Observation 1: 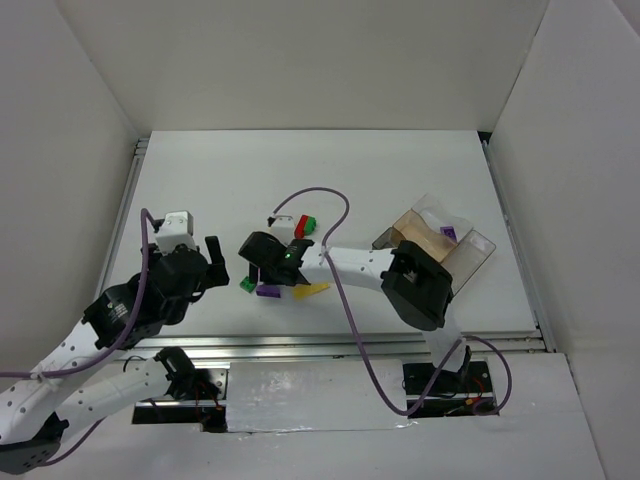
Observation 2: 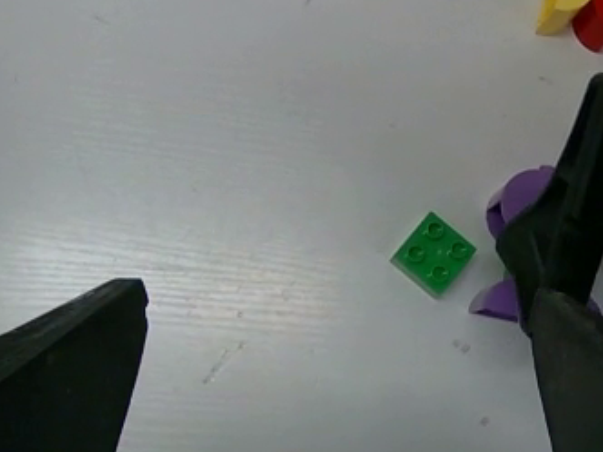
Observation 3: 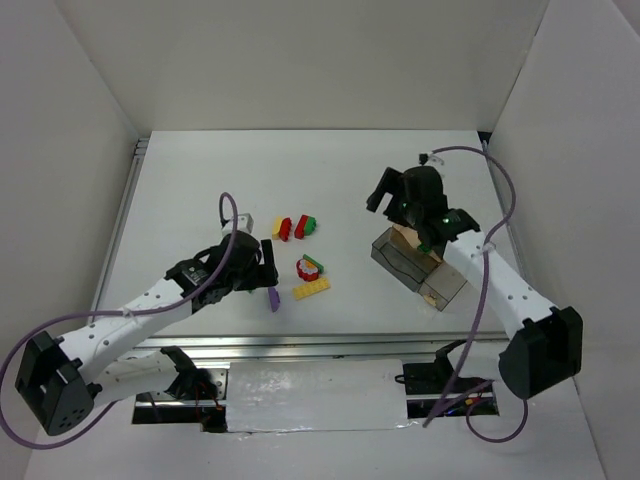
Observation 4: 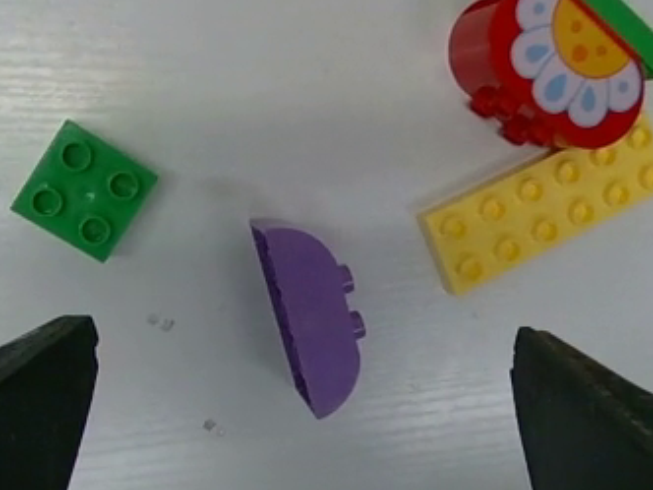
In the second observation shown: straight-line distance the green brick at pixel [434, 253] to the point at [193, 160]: 13.9 cm
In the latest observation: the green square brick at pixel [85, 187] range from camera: 22.9 cm
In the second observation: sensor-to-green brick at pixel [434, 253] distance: 36.3 cm
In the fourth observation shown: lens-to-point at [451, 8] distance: 27.0 cm
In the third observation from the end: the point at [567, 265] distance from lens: 24.6 cm
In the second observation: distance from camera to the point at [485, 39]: 40.5 cm
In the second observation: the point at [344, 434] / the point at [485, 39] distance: 23.5 cm
